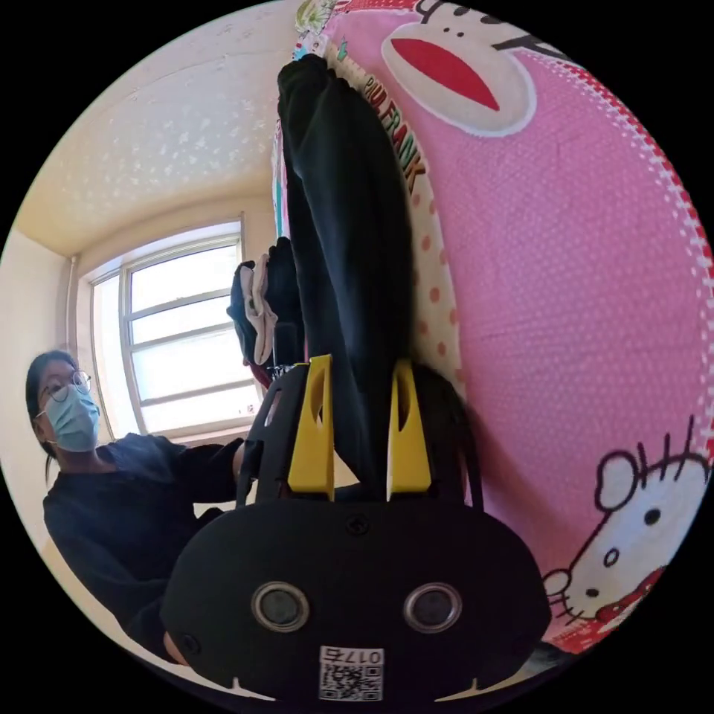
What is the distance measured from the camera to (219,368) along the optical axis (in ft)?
4.585

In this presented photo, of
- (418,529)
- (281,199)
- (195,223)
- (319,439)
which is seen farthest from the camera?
(195,223)

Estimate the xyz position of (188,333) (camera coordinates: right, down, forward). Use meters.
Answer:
(-1.289, -0.237, 1.272)

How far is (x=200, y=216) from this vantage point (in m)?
1.059

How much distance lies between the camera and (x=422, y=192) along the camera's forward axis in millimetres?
74

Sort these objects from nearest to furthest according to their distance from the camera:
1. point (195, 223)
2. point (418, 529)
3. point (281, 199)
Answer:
1. point (418, 529)
2. point (281, 199)
3. point (195, 223)

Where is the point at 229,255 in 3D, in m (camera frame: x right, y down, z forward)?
(-1.029, -0.877, 1.355)

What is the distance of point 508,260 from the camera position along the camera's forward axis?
4.9cm

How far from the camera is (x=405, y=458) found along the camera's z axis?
2.64 inches

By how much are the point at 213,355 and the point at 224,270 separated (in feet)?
2.212

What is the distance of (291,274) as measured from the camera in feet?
1.635

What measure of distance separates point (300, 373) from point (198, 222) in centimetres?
184.9

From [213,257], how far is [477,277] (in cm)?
192.7

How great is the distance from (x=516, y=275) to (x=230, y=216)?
5.924ft

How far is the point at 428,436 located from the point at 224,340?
1.702 metres

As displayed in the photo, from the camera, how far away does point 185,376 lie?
4.282 feet

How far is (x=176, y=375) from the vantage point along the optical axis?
1278mm

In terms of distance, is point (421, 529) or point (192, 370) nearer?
point (421, 529)

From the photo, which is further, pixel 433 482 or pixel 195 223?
pixel 195 223

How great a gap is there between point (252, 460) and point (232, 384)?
1.654 m

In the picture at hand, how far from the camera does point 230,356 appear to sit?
1427 mm

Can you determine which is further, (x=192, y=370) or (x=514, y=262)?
(x=192, y=370)

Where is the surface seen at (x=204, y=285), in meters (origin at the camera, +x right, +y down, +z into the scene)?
(-1.198, -0.623, 1.309)
